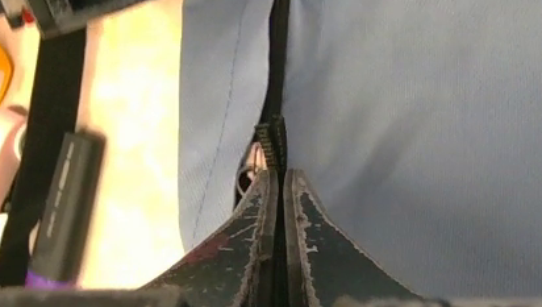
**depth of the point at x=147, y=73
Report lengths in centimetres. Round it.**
28 centimetres

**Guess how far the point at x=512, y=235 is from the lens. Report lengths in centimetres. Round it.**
19 centimetres

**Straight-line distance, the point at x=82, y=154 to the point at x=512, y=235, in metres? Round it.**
0.20 metres

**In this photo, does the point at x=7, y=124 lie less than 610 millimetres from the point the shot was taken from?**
Yes

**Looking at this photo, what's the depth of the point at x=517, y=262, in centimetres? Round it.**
19 centimetres

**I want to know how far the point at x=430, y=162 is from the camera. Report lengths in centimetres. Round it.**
20 centimetres

